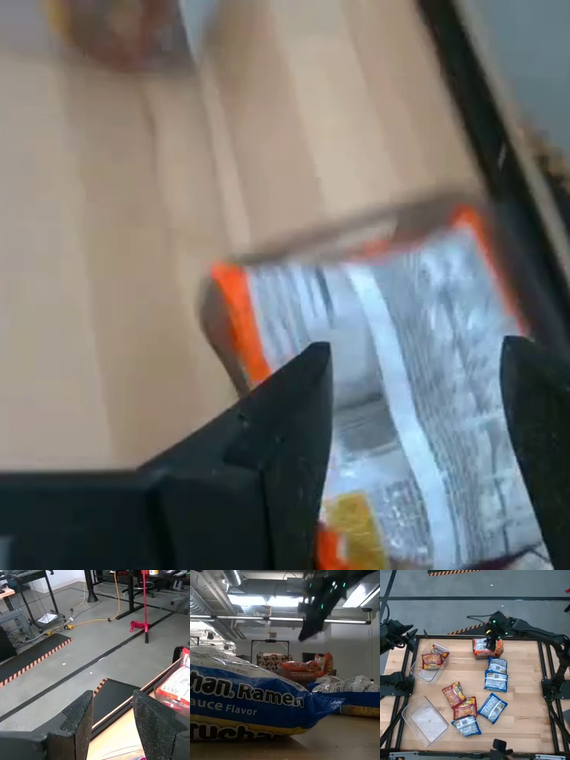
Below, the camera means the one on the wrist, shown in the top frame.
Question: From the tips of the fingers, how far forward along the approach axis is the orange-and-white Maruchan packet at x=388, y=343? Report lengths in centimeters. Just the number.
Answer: 6.6

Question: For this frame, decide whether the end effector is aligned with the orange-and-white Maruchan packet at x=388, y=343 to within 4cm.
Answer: Yes

